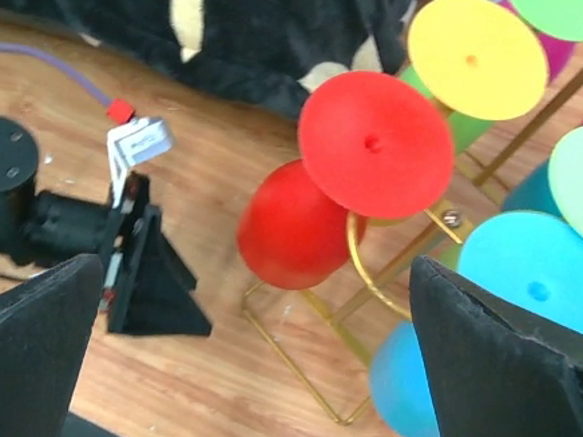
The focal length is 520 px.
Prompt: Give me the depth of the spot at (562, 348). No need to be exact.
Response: 0.08 m.

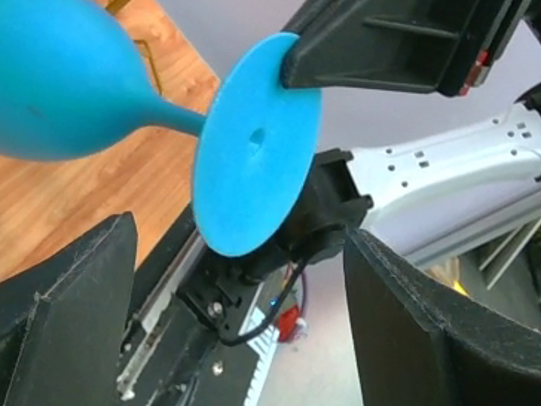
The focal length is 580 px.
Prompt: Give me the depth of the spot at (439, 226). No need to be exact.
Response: 0.85 m.

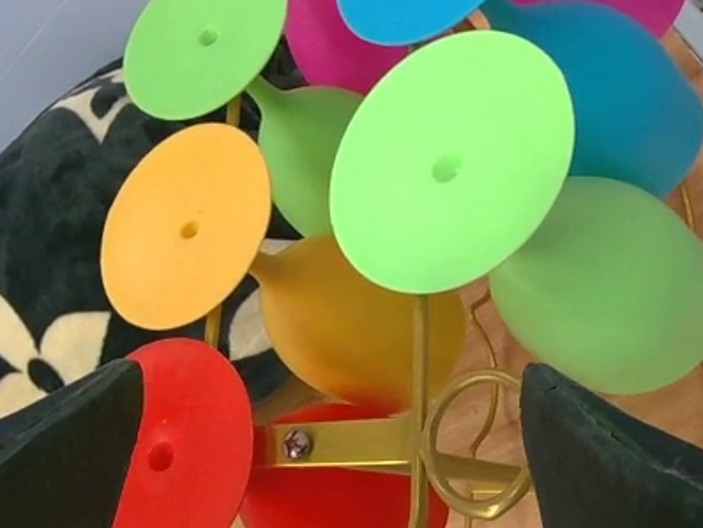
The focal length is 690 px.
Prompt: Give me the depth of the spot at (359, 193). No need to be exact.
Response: 0.20 m.

